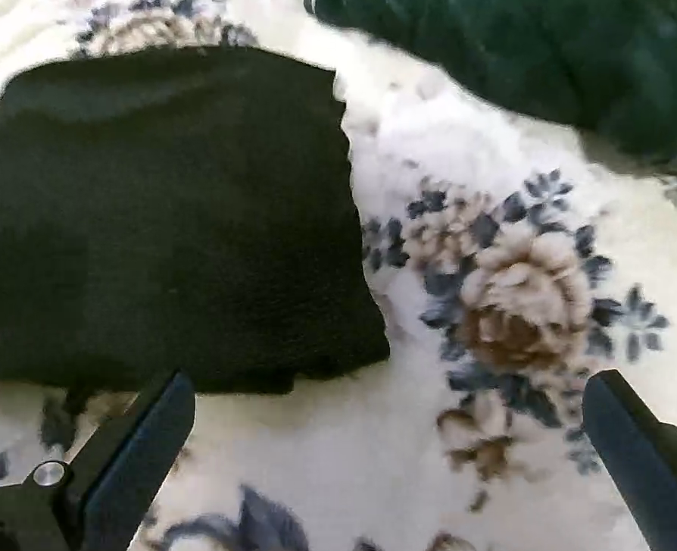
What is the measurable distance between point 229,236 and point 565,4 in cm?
26.7

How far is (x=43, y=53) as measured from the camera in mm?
316

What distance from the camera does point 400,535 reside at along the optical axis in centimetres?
20.6

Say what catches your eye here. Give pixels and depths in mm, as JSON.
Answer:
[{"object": "blanket", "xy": [542, 300], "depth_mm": 256}]

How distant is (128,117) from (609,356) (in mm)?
341

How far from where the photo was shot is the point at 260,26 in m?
0.33

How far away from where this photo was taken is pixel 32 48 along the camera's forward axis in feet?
1.04

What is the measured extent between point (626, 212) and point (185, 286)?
0.29 metres

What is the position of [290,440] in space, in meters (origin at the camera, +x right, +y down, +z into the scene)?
(-0.026, 0.083, 0.224)

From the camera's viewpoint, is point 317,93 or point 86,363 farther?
point 317,93

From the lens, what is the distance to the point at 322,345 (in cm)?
22.9

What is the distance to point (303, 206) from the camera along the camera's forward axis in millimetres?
254

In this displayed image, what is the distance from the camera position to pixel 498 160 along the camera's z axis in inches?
11.61

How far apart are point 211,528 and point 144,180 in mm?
195

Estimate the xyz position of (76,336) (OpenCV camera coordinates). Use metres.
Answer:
(-0.141, 0.035, 0.219)

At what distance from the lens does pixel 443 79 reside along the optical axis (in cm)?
32.2

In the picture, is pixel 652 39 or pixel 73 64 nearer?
pixel 652 39
